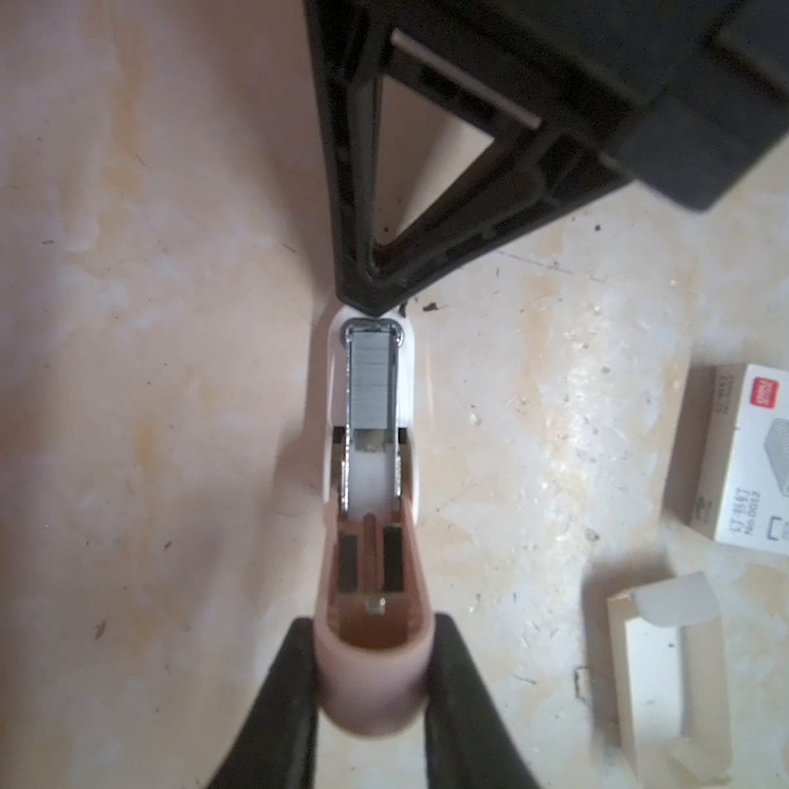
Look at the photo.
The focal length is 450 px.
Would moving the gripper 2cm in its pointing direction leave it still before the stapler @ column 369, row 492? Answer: Yes
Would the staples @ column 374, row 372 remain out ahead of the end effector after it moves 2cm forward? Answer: Yes
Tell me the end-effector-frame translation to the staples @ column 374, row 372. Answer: Right 0.2cm, up 3.3cm, forward 5.8cm
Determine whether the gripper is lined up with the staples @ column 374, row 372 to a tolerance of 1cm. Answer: No
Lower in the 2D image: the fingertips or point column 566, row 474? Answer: The fingertips
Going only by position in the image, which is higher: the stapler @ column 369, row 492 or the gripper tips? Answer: The stapler @ column 369, row 492
